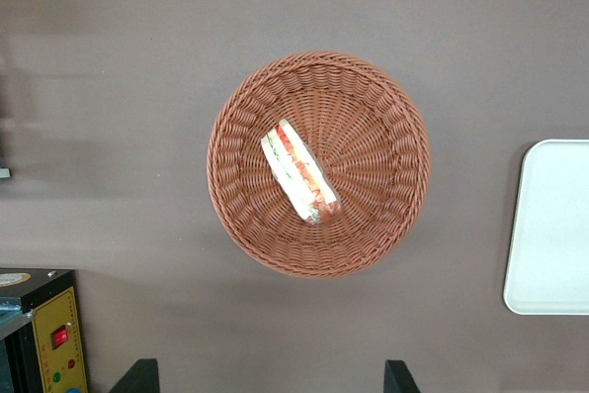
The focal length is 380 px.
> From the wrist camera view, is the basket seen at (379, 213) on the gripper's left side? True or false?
false
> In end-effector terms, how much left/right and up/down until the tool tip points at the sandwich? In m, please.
0.011 m right and 0.086 m up
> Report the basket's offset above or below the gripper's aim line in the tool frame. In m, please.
0.029 m up
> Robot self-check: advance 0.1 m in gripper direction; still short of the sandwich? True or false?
true
